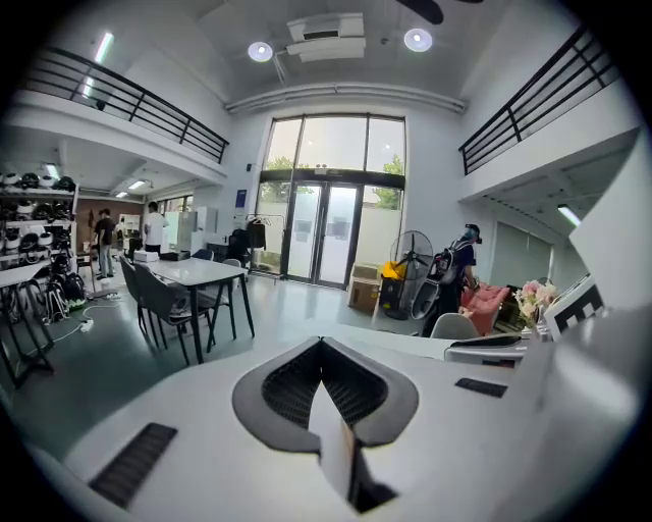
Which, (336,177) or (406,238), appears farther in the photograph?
(336,177)

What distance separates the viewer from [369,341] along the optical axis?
49.1cm

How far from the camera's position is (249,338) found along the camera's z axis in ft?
4.544

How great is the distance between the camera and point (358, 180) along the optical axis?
312.3cm

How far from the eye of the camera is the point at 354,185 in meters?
3.190

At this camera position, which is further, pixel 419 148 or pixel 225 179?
pixel 225 179

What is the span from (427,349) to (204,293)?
1670mm

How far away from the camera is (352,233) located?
3271 mm

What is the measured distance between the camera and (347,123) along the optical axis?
9.958 feet

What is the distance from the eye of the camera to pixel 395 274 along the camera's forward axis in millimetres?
2745

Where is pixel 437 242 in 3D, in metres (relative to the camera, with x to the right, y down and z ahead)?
(2.307, -0.370, 2.653)

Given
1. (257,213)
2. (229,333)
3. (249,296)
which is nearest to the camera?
(229,333)

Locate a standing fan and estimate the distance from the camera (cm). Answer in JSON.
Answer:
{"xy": [412, 260], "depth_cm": 218.1}

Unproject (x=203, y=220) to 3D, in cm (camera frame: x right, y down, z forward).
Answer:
(-297.8, -99.6, 321.0)

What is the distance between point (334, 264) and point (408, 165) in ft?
8.840

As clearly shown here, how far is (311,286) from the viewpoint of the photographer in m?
3.405

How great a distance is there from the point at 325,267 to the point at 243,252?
6.000ft

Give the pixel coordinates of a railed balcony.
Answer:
(132, 97)

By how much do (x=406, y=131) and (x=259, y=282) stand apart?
4.823 m
